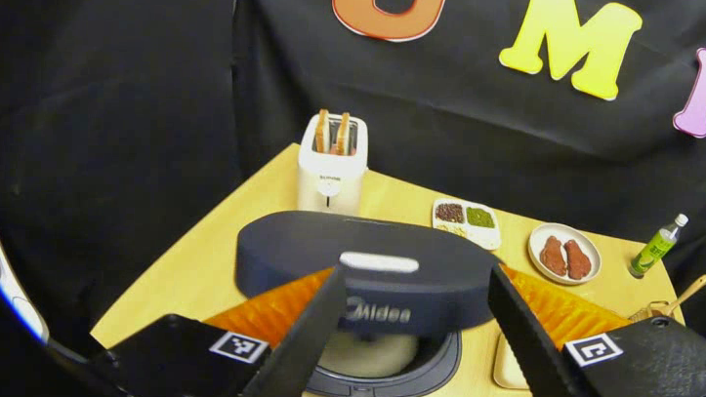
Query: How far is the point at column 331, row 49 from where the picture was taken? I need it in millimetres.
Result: Approximately 706 millimetres.
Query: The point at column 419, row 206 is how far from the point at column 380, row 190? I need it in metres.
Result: About 0.098 metres apart.
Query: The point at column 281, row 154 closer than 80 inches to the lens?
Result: yes
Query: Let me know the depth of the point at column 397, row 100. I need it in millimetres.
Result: Maybe 725 millimetres.
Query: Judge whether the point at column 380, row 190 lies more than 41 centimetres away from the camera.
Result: yes
